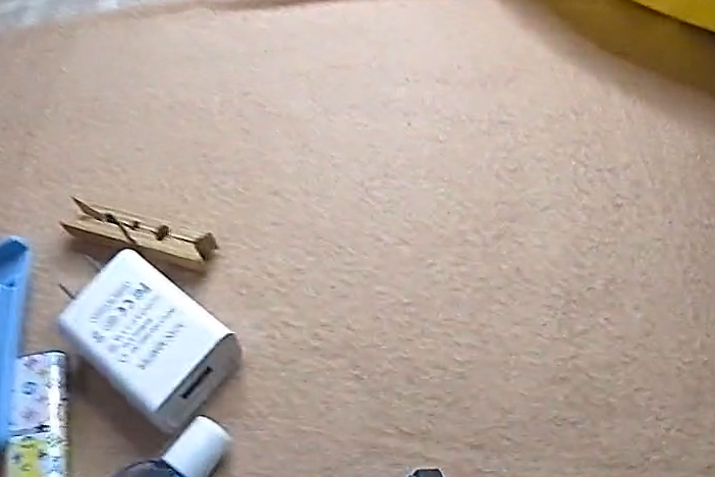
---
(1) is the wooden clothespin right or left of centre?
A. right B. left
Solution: B.
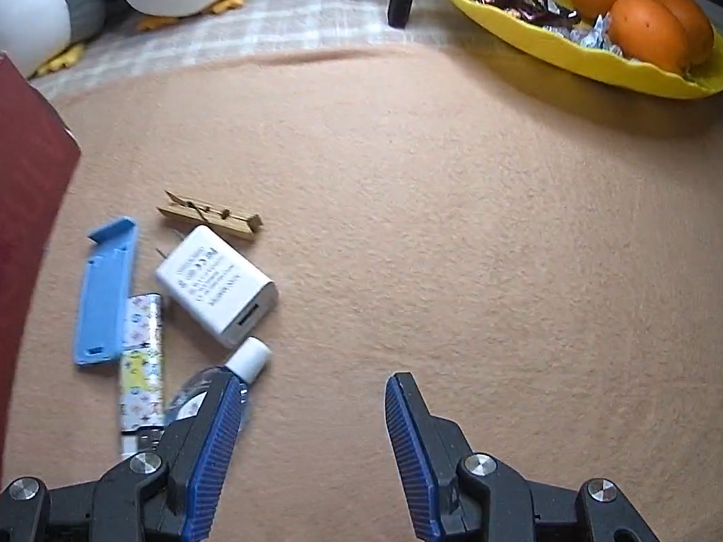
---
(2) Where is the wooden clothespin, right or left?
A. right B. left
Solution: B.
